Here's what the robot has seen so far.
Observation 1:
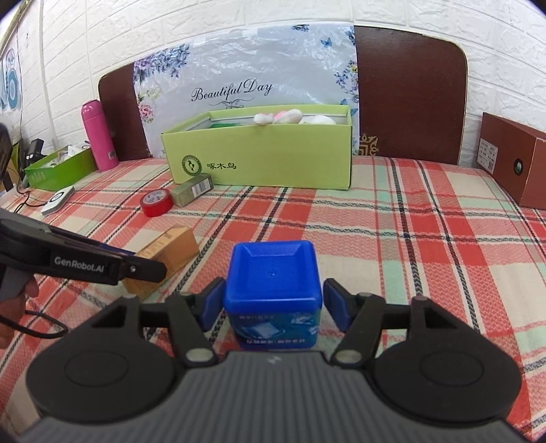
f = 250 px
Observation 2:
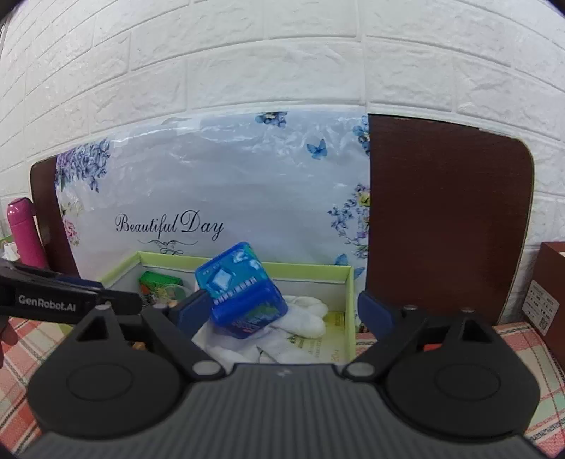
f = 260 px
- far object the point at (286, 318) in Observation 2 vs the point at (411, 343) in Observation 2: point at (286, 318) in Observation 2
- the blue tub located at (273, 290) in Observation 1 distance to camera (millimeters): 119
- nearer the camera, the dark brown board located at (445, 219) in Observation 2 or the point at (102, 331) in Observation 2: point at (102, 331) in Observation 2
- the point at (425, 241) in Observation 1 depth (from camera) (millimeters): 229
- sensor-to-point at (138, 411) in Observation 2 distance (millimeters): 37
